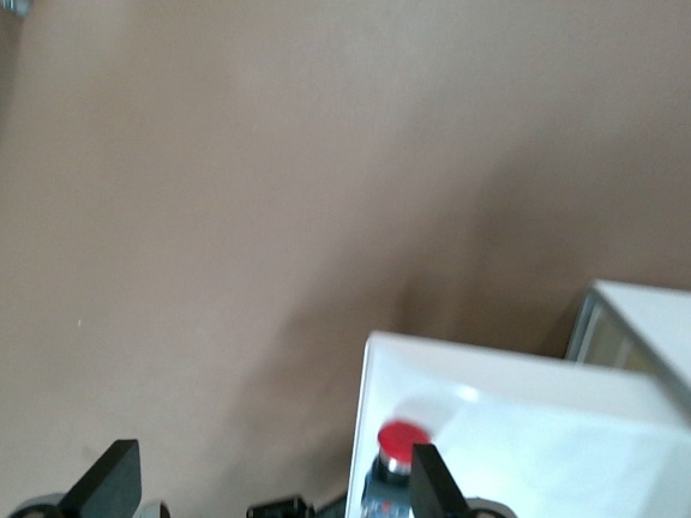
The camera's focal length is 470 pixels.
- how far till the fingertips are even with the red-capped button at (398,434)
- Still 16.0 cm.
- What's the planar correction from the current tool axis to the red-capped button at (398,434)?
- Shift 7.6 cm to the right and 6.5 cm down.
